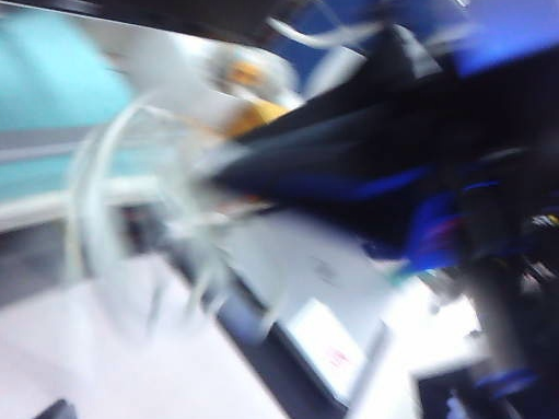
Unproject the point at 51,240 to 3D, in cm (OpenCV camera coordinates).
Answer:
(-17.2, 2.3, 38.8)

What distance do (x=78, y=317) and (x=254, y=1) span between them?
312 millimetres

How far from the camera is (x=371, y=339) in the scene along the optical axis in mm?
664

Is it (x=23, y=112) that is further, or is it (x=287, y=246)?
(x=287, y=246)

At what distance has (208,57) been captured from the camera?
577mm

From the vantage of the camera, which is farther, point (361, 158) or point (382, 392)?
point (382, 392)

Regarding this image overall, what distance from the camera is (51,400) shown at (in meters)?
0.349

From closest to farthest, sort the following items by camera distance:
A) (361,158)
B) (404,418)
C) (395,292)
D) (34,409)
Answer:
(361,158) < (34,409) < (395,292) < (404,418)

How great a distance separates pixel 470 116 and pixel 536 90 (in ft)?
0.073

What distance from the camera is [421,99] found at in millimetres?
173

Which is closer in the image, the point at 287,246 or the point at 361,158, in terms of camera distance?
the point at 361,158

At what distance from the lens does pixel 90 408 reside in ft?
1.194

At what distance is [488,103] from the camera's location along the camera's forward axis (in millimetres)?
165

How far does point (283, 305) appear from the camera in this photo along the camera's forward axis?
1.882 ft

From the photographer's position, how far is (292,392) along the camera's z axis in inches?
20.26

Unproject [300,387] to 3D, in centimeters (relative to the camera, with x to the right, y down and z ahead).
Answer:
(2.2, 19.0, 52.6)

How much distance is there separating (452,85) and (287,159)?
0.063 meters

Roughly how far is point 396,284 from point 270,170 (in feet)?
2.470

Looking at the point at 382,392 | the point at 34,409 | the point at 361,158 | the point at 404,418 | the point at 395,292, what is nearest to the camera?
the point at 361,158

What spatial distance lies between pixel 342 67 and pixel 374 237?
2.073ft

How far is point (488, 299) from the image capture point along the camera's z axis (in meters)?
0.154

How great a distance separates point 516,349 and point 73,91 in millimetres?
391

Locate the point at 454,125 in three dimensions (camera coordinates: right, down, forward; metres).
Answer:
(0.059, -0.028, 0.165)
